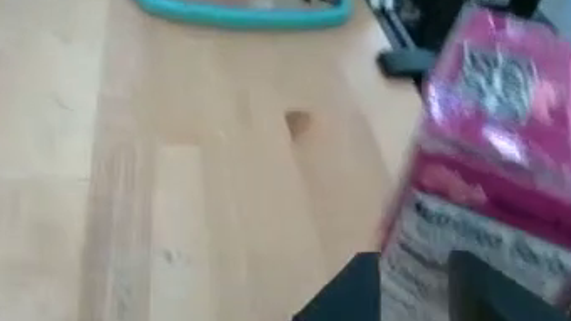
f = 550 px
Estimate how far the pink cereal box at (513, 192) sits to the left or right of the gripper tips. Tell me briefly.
About 2.0cm to the right, I think.
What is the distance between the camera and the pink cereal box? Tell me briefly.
10.8cm from the camera.
